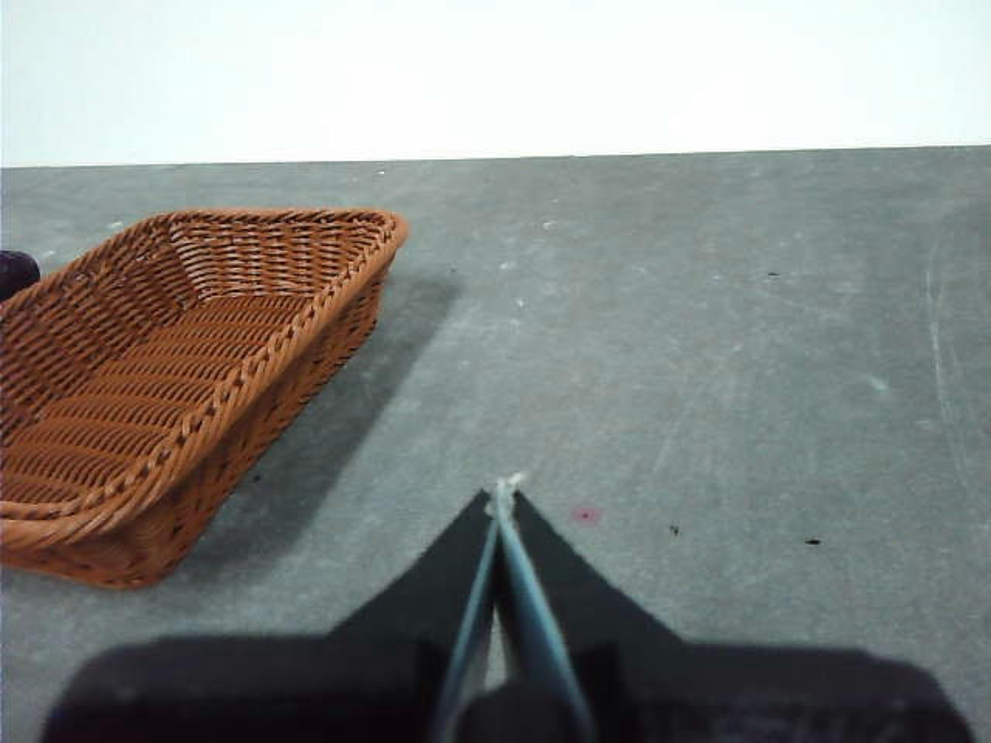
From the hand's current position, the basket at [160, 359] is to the left.
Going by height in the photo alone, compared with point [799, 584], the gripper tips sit higher.
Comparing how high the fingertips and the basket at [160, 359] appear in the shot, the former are lower.
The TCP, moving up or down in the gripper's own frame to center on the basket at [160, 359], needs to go 7.3 cm down.
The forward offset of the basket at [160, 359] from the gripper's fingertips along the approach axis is 27.6 cm.
